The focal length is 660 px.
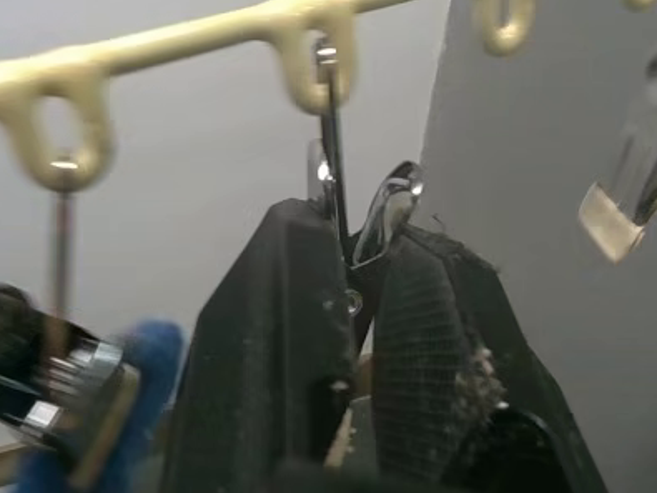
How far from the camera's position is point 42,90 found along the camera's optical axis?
91 mm

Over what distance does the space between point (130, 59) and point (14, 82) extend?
0.017m

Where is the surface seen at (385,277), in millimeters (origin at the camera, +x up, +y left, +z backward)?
(-4, -8, -96)

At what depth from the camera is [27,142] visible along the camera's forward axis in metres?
0.092

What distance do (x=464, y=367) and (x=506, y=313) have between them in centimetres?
1.0

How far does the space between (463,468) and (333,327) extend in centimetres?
2.0

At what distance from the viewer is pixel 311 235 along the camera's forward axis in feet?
0.278

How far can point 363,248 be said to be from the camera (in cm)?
10.6

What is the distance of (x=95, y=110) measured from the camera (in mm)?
95

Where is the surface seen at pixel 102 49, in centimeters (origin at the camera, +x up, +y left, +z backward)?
(3.0, 3.4, -9.5)

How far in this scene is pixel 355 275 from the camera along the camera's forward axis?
100 mm

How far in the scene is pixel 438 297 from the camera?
0.080 m

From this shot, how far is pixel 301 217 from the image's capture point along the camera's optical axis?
8.8cm

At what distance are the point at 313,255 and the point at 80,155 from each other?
4.6 cm

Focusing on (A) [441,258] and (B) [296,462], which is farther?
(A) [441,258]

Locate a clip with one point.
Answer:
[383, 217]
